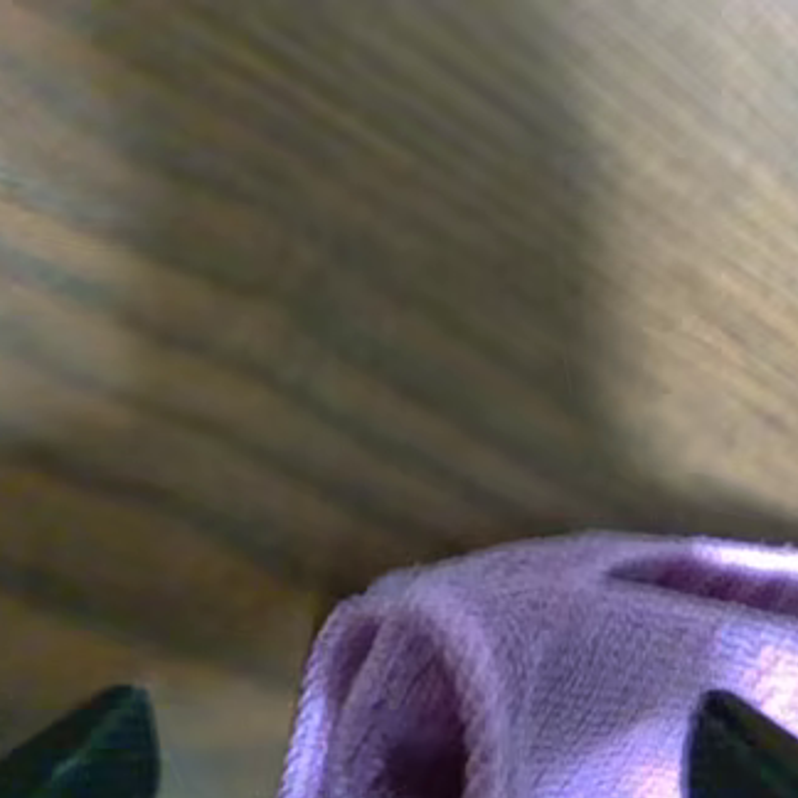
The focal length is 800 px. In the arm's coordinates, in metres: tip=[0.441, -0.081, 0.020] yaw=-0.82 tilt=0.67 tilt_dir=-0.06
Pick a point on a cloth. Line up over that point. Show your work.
Cloth: at (513, 673)
Spot straight below the gripper: (373, 708)
Gap right in the image ≈ 0.016 m
Gap up in the image ≈ 0.004 m
Image right, in the arm's axes = (cos(yaw), sin(yaw)) = (cos(-0.82), sin(-0.82)) = (0.682, -0.731)
Image up, in the arm's axes = (-sin(yaw), cos(yaw)) = (0.731, 0.682)
Move = gap right × image right + gap up × image up = 0.016 × (0.682, -0.731) + 0.004 × (0.731, 0.682) = (0.014, -0.009) m
New position = tip + move = (0.441, -0.081) + (0.014, -0.009) = (0.455, -0.090) m
Length of the move = √(0.014² + (-0.009)²) = 0.017 m
Lined up to begin with (within 0.02 m)? 0.017 < 0.02, so yes
